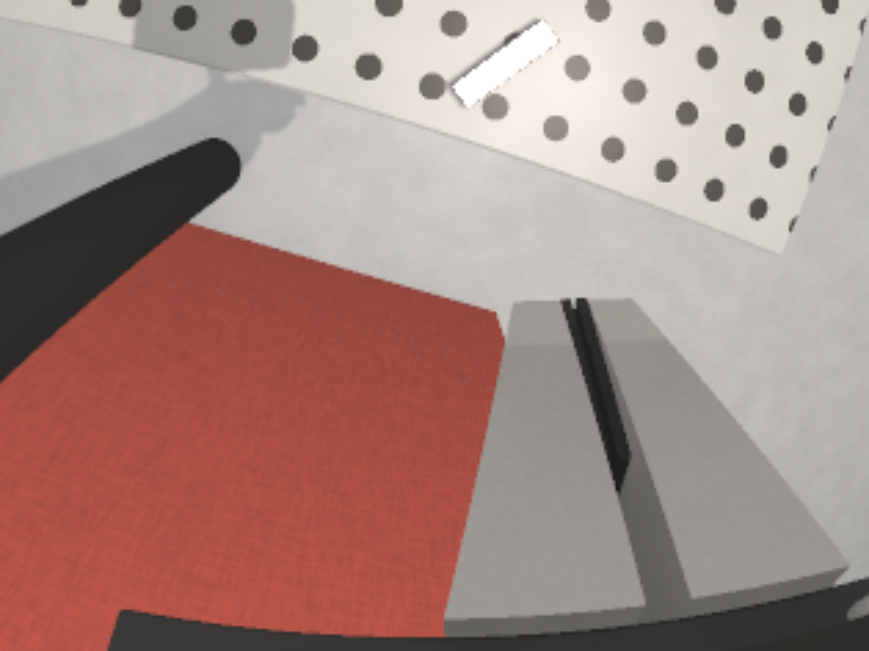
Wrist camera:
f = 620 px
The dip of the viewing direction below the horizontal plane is 65 degrees.
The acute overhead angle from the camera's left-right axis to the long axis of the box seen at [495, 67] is 38 degrees.
